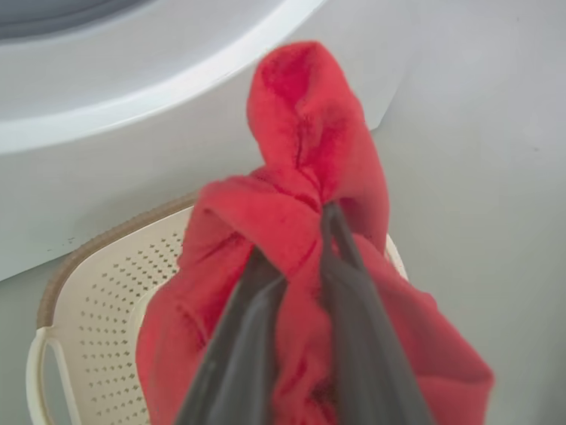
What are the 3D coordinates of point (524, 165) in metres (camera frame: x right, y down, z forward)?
(0.381, -0.073, 0.553)

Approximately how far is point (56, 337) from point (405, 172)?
0.467 meters

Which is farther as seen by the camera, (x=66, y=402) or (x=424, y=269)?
(x=424, y=269)

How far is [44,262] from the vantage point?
45.6 centimetres

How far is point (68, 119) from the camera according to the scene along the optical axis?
0.290 m

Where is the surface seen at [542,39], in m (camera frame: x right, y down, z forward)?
(0.502, -0.335, 0.657)

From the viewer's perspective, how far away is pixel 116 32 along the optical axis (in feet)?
0.808

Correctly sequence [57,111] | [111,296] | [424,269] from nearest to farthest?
[57,111], [111,296], [424,269]

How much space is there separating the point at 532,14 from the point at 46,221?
2.932 ft

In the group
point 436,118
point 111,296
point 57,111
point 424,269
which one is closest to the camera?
point 57,111

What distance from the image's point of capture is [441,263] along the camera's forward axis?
1.621 ft

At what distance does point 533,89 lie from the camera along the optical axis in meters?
0.611

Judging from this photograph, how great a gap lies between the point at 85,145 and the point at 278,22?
179mm

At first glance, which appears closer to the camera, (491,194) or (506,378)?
(506,378)

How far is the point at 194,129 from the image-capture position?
0.339 metres

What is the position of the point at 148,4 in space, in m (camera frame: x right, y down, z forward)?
(-0.086, -0.133, 0.236)

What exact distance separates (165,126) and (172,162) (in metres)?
0.060

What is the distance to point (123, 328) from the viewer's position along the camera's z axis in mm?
441

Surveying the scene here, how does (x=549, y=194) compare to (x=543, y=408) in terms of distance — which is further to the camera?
(x=549, y=194)

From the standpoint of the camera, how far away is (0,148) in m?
0.274

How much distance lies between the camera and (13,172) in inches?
11.70

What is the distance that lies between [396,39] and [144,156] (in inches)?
10.25

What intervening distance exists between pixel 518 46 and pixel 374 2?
0.546 m
